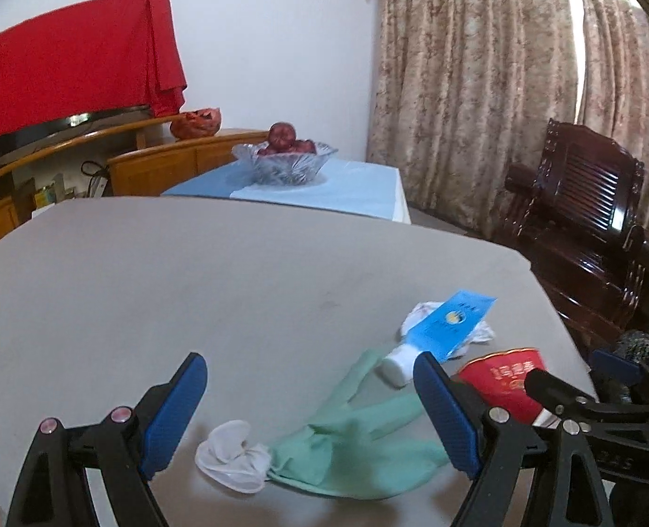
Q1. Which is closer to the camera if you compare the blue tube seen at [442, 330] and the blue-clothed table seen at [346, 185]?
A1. the blue tube

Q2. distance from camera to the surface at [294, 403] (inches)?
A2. 8 inches

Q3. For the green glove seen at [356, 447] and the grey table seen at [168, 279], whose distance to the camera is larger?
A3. the grey table

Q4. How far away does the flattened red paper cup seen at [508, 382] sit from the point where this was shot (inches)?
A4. 7 inches

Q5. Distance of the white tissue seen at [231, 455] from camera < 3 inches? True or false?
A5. false

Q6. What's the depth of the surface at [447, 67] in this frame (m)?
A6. 1.67 metres

